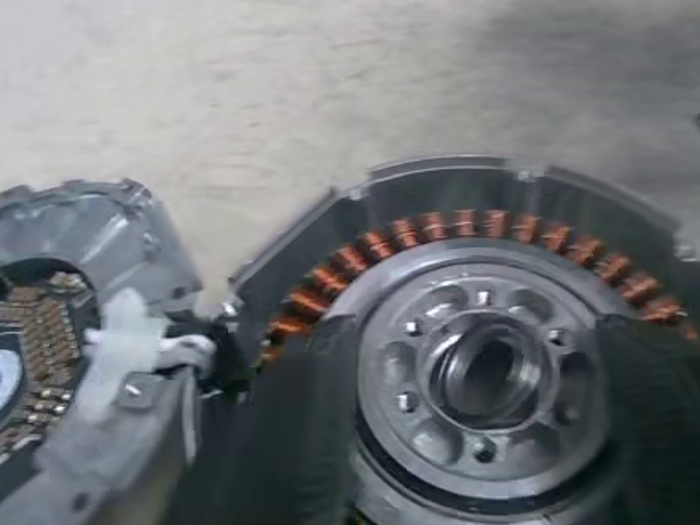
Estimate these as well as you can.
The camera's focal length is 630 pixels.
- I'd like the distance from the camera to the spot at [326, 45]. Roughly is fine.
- About 212 millimetres.
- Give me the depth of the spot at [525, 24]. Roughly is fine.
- About 205 millimetres.
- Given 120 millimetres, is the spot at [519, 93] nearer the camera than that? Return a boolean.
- False
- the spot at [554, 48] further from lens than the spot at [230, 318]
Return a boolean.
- True
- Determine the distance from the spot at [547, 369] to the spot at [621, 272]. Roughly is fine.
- About 26 millimetres.
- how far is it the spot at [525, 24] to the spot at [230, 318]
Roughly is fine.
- About 150 millimetres.
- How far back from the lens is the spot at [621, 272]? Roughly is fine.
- About 112 millimetres.
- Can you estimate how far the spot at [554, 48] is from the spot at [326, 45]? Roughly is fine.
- About 74 millimetres.
